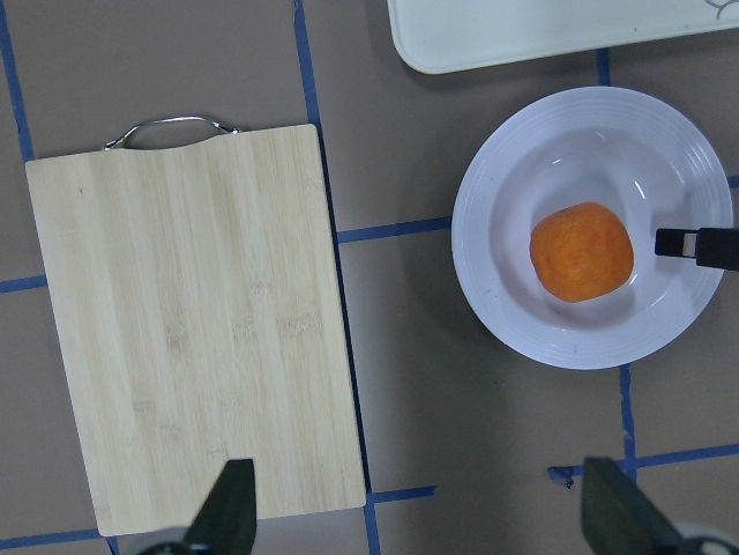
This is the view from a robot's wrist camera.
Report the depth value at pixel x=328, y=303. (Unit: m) 0.452 m
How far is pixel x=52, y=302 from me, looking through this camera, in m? 0.452 m
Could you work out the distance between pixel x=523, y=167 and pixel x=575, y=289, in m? 0.105 m
